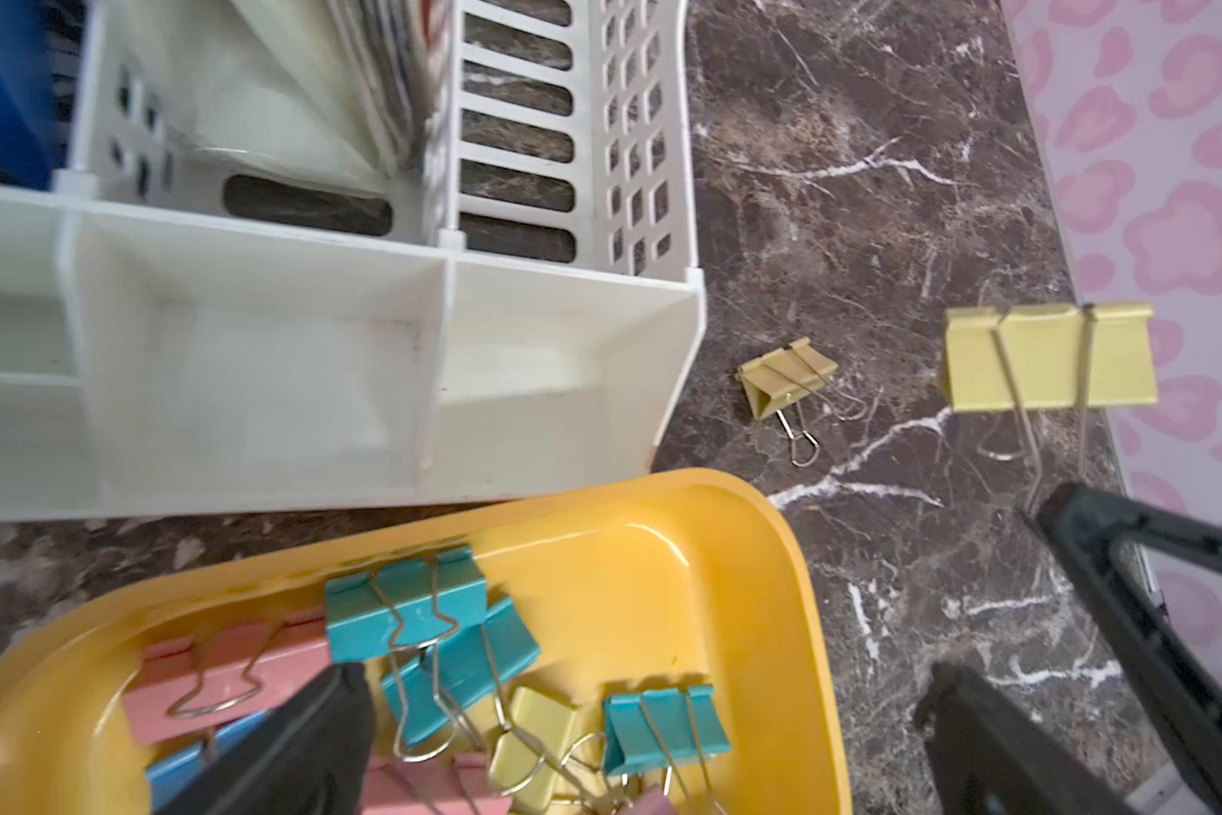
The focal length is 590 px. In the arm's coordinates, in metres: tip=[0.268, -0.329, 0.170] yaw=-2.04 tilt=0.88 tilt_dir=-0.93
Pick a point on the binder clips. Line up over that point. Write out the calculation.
Binder clips: pixel (461, 658)
Spot straight below the gripper: (468, 619)
Offset right in the image ≈ 0.000 m
Offset up in the image ≈ -0.013 m
Image right, in the arm's axes = (cos(yaw), sin(yaw)) = (cos(-2.04), sin(-2.04)) = (-0.452, -0.892)
Image up, in the arm's axes = (-sin(yaw), cos(yaw)) = (0.892, -0.452)
Move = offset right × image right + offset up × image up = 0.000 × (-0.452, -0.892) + (-0.013) × (0.892, -0.452) = (-0.012, 0.006) m
Goal = tip + move = (0.268, -0.329) + (-0.012, 0.006) = (0.256, -0.323) m
Distance to move = √((-0.012)² + 0.006²) = 0.013 m
Lined up before the move (within 0.02 m)? 0.013 < 0.02, so yes
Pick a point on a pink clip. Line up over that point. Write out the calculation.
Pink clip: pixel (225, 675)
Spot straight below the gripper: (468, 619)
Offset right in the image ≈ -0.070 m
Offset up in the image ≈ -0.011 m
Image right, in the arm's axes = (cos(yaw), sin(yaw)) = (cos(-2.04), sin(-2.04)) = (-0.452, -0.892)
Image up, in the arm's axes = (-sin(yaw), cos(yaw)) = (0.892, -0.452)
Move = offset right × image right + offset up × image up = -0.070 × (-0.452, -0.892) + (-0.011) × (0.892, -0.452) = (0.022, 0.067) m
Goal = tip + move = (0.268, -0.329) + (0.022, 0.067) = (0.290, -0.262) m
Distance to move = √(0.022² + 0.067²) = 0.071 m
Lined up before the move (within 0.02 m)? 0.071 ≥ 0.02, so no
